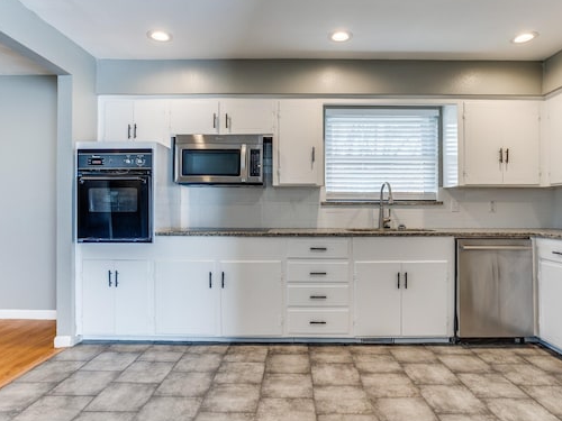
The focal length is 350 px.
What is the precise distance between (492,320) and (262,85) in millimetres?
2804

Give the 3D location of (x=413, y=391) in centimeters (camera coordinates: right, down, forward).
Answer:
(80, 109, 207)

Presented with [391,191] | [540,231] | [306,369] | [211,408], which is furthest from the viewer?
[391,191]

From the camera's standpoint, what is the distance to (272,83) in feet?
10.4

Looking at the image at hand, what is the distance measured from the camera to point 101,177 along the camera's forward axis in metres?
2.85

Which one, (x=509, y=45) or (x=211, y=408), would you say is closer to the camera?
(x=211, y=408)

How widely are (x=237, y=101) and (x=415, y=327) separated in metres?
2.49

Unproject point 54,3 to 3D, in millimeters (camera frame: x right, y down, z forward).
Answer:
(-1488, -1365, 2359)

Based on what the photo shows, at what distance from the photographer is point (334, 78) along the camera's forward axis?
3.14m

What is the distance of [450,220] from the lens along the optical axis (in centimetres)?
334

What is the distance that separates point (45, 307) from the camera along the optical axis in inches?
141

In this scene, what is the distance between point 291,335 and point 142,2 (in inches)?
103

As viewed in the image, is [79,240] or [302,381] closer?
[302,381]

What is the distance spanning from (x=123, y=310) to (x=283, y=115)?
2.15 metres

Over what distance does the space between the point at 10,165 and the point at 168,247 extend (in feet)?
6.68

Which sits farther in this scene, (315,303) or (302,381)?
(315,303)

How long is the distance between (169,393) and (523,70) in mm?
3853

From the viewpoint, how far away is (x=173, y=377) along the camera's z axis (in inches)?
91.4

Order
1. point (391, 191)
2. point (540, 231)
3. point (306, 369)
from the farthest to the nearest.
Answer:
point (391, 191), point (540, 231), point (306, 369)

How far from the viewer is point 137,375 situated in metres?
2.37

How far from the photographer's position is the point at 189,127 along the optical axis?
3237mm

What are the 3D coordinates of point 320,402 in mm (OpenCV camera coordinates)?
(230, 1087, 1972)

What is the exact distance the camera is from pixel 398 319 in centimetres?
278
